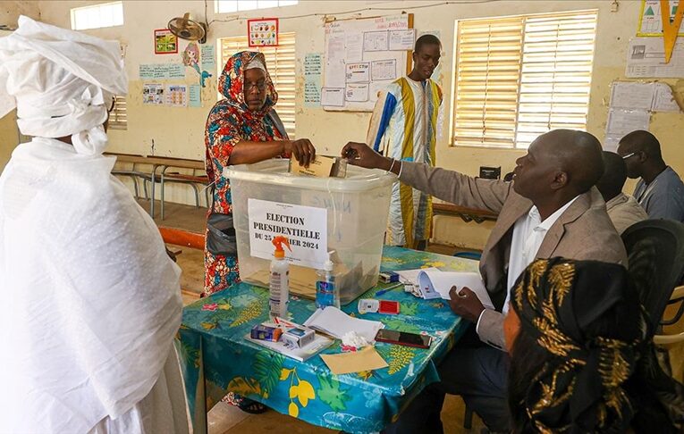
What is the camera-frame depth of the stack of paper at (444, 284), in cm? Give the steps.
Edges: (416, 282), (487, 292)
Real span across the view ~ 27.1 cm
Span in pixels = sqrt((487 - 416)**2 + (292 - 282)**2) = 72 px
Focal length ~ 490 px
Depth = focal length * real span / span in pixels = 490 * 27.1 / 72 = 184.4 cm
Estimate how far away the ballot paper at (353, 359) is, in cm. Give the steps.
Edges: (320, 355), (387, 365)
Real span across the view ~ 18.7 cm
Span in pixels = sqrt((387 - 320)**2 + (365 - 355)**2) = 68 px
Depth = focal length * real span / span in pixels = 490 * 18.7 / 68 = 134.8 cm
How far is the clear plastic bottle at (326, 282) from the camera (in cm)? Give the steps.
Edges: (328, 251), (330, 306)
Real span across the view ~ 18.7 cm
Span in pixels = sqrt((330 - 328)**2 + (306 - 251)**2) = 55 px
Depth = focal length * real span / span in pixels = 490 * 18.7 / 55 = 166.6 cm
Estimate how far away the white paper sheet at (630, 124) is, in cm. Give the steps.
Edges: (606, 122), (649, 125)
Real span across the view ~ 35.5 cm
Span in pixels = sqrt((649 - 606)**2 + (125 - 122)**2) = 43 px
Depth = focal length * real span / span in pixels = 490 * 35.5 / 43 = 404.5 cm
